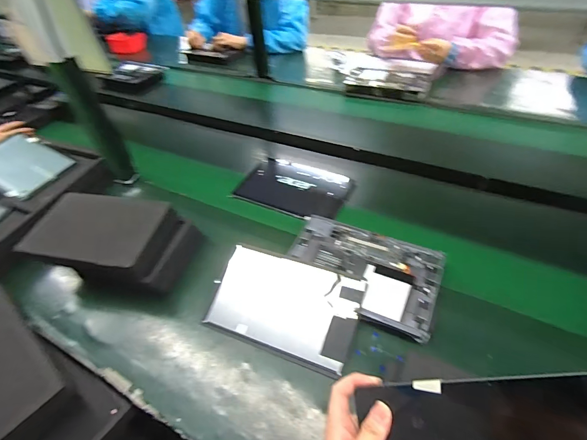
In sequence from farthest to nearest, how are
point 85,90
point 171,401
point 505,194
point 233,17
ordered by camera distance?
point 233,17, point 505,194, point 85,90, point 171,401

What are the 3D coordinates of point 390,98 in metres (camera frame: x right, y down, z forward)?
(0.311, -0.387, 1.073)

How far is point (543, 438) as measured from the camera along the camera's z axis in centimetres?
49.1

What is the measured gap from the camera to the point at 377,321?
0.50 meters

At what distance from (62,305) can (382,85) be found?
3.470 feet

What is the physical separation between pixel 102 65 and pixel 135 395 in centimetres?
104.7

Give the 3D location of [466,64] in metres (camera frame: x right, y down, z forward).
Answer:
(0.604, -0.541, 1.183)

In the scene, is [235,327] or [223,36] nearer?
[235,327]

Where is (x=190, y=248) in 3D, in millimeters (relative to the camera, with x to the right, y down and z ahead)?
(-198, 56, 606)

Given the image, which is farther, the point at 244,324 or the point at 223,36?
the point at 223,36

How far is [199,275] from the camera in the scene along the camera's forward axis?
0.61 meters

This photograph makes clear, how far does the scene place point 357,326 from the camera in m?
0.50

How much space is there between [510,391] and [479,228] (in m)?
0.38

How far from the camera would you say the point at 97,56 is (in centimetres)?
103.8

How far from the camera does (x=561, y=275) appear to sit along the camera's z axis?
54.2 cm

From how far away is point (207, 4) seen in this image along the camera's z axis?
156.3cm

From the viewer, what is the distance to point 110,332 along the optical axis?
56.7cm

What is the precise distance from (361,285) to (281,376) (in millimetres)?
191

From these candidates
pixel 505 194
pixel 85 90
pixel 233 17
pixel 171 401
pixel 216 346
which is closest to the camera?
pixel 171 401

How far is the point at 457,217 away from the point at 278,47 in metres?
0.99

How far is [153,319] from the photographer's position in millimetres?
582

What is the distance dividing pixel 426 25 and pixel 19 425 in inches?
63.95

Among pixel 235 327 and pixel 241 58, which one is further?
pixel 241 58
